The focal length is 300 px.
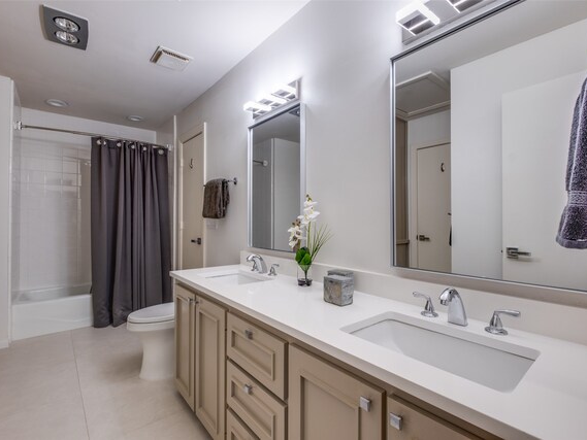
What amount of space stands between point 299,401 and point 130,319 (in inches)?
64.3

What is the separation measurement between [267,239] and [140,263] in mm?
2088

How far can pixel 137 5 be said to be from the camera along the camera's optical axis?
171 cm

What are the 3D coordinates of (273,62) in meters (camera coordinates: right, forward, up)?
(-0.13, 2.01, 1.07)

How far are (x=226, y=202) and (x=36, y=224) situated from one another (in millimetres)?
2638

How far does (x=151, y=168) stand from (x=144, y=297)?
4.96 ft

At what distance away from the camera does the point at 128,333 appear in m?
2.99

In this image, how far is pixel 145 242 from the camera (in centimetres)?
343

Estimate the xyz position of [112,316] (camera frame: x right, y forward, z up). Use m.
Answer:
(-1.96, 3.20, -1.05)

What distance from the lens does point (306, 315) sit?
1039mm

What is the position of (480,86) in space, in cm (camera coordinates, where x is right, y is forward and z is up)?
(65, 105, 47)

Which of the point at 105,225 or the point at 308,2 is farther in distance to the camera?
the point at 105,225

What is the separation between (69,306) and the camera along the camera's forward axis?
10.1 feet

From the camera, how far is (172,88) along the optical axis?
110 inches

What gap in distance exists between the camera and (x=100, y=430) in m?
1.60

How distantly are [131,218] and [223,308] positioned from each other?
101 inches

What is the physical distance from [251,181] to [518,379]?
71.6 inches

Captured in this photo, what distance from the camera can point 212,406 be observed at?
56.9 inches

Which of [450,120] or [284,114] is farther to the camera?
[284,114]

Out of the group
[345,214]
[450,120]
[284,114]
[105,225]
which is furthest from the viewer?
[105,225]

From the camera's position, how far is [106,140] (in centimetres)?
324

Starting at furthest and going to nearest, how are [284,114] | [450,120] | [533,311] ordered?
[284,114]
[450,120]
[533,311]
